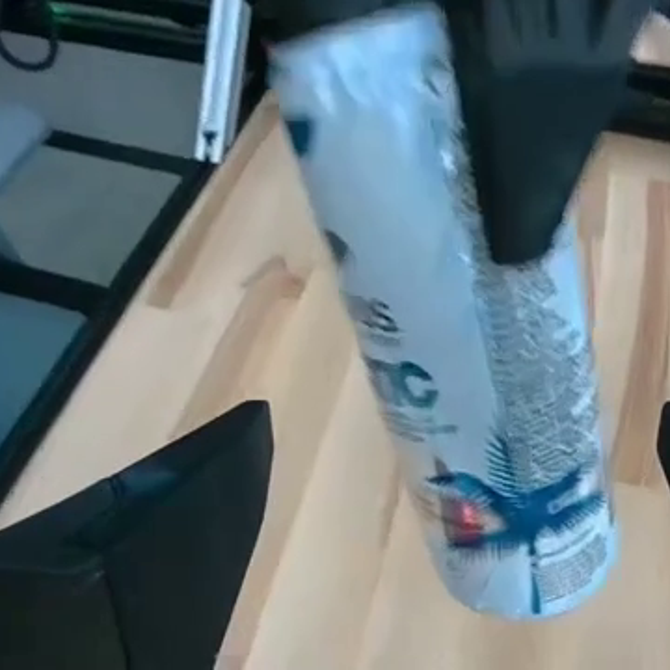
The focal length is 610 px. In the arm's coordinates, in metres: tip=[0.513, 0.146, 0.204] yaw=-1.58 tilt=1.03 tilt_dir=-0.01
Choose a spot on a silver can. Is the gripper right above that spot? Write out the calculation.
Silver can: pixel (473, 354)
Going straight down, the gripper lands at: (468, 538)
Gap right in the image ≈ 0.000 m
Gap up in the image ≈ 0.022 m
Image right, in the arm's axes = (cos(yaw), sin(yaw)) = (cos(-1.58), sin(-1.58)) = (-0.009, -1.000)
Image up, in the arm's axes = (-sin(yaw), cos(yaw)) = (1.000, -0.009)
Move = gap right * image right + gap up * image up = 0.000 * (-0.009, -1.000) + 0.022 * (1.000, -0.009) = (0.022, 0.000) m
Target = tip + move = (0.513, 0.146) + (0.022, 0.000) = (0.535, 0.146) m
Length of the move = sqrt(0.022^2 + 0.000^2) = 0.022 m
Lined up (within 0.02 m)? 0.022 >= 0.02, so no
